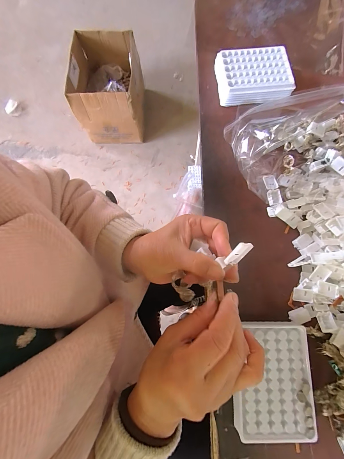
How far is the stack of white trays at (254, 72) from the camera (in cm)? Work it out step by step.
Endpoints: (215, 76), (293, 76)
Real size ≈ 14.5 cm
Apparent size = 293 - 215 = 78 px
Focal length ≈ 220 px
Distance from the camera = focal length * real size / apparent size = 220 * 14.5 / 78 = 40.9 cm
